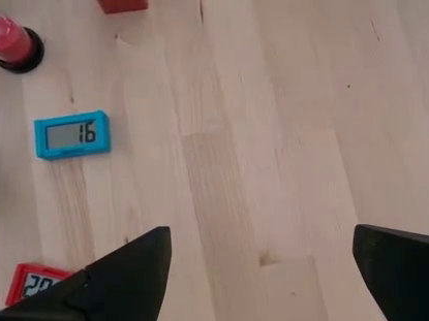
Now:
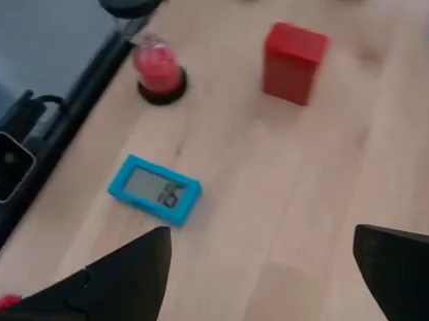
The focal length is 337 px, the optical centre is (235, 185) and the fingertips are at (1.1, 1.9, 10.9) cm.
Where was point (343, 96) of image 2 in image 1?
out of view
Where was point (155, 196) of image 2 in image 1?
[77, 139]
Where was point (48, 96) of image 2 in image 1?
out of view
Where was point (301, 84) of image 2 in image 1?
out of view
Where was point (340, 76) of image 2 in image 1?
out of view
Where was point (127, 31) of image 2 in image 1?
out of view
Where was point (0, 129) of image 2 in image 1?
out of view
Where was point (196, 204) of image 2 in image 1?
[109, 128]
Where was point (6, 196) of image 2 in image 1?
out of view
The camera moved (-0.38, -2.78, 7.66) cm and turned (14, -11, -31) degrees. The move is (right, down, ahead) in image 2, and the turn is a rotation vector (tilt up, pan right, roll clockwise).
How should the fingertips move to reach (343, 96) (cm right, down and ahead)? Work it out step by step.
In image 1: out of view, so can't triangulate
Estimated depth ~ 29.8 cm
Right of the camera = (x - centre x) * depth / focal length = (343 - 235) * 29.8 / 337 = 9.6 cm
Down from the camera = (y - centre y) * depth / focal length = (96 - 185) * 29.8 / 337 = -7.9 cm
From the fingertips = (right, down, depth) - fingertips = (9.6, -7.9, 29.8) - (1.1, 1.9, 10.9) = (8.5, -9.8, 18.9) cm
Between the fingers? no
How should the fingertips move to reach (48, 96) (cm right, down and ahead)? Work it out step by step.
In image 1: out of view, so can't triangulate
Estimated depth ~ 28.3 cm
Right of the camera ~ -15.9 cm
Down from the camera ~ -7.5 cm
From the fingertips = (right, down, depth) - fingertips = (-15.9, -7.5, 28.3) - (1.1, 1.9, 10.9) = (-17.0, -9.4, 17.4) cm
Between the fingers? no
